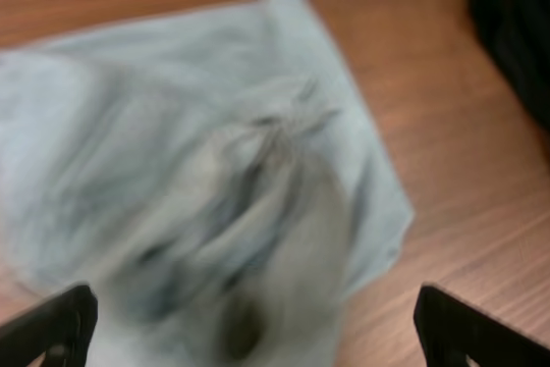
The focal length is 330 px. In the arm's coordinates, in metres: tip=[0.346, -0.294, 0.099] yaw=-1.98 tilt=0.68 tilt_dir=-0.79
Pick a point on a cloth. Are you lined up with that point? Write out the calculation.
Cloth: at (105, 108)
Going straight down, the gripper lands at: (204, 270)
Gap right in the image ≈ -0.062 m
Gap up in the image ≈ 0.093 m
Image right, in the arm's axes = (cos(yaw), sin(yaw)) = (cos(-1.98), sin(-1.98)) = (-0.398, -0.917)
Image up, in the arm's axes = (-sin(yaw), cos(yaw)) = (0.917, -0.398)
Move = gap right × image right + gap up × image up = -0.062 × (-0.398, -0.917) + 0.093 × (0.917, -0.398) = (0.110, 0.020) m
Target = tip + move = (0.346, -0.294) + (0.110, 0.020) = (0.456, -0.274) m
Distance to move = √(0.110² + 0.020²) = 0.112 m
Lined up (within 0.02 m)? 0.112 ≥ 0.02, so no
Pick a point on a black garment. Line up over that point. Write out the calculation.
Black garment: at (530, 30)
Going straight down, the gripper lands at: (204, 270)
Gap right in the image ≈ 0.280 m
Gap up in the image ≈ 0.204 m
Image right, in the arm's axes = (cos(yaw), sin(yaw)) = (cos(-1.98), sin(-1.98)) = (-0.398, -0.917)
Image up, in the arm's axes = (-sin(yaw), cos(yaw)) = (0.917, -0.398)
Move = gap right × image right + gap up × image up = 0.280 × (-0.398, -0.917) + 0.204 × (0.917, -0.398) = (0.076, -0.338) m
Target = tip + move = (0.346, -0.294) + (0.076, -0.338) = (0.422, -0.632) m
Distance to move = √(0.076² + (-0.338)²) = 0.346 m
Lined up before the move (within 0.02 m)? 0.346 ≥ 0.02, so no
